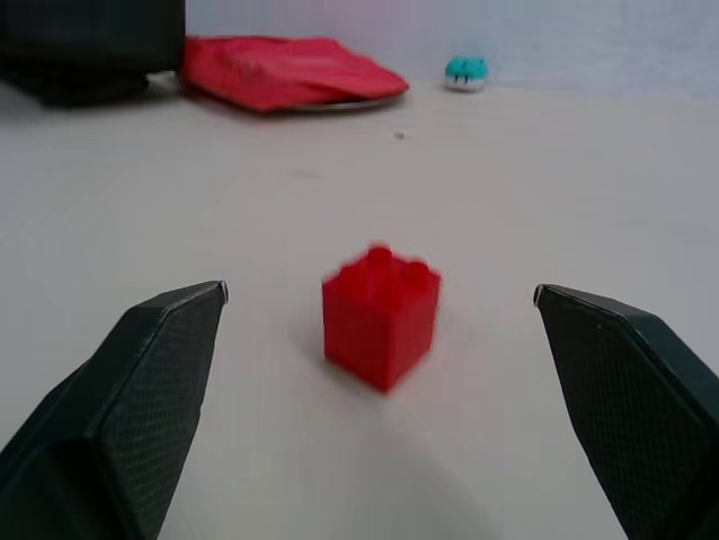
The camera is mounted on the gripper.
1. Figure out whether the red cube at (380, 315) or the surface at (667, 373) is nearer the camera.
the surface at (667, 373)
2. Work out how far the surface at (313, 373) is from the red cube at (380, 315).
42 mm
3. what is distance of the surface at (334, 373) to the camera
173 mm
